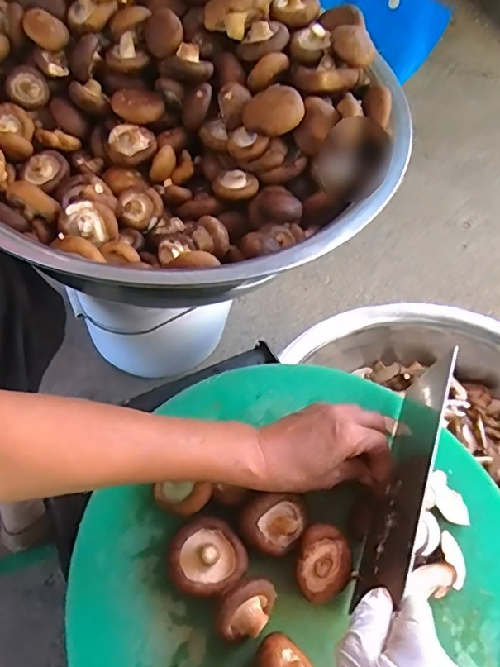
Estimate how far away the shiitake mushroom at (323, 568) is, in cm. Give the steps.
Edge pixels: (322, 523), (322, 603)
Physical span ≈ 6.8 cm
Span in the image = 603 − 523 = 80 px
Focal length ≈ 490 px
Depth = focal length × physical span / span in the image = 490 × 6.8 / 80 = 41.6 cm
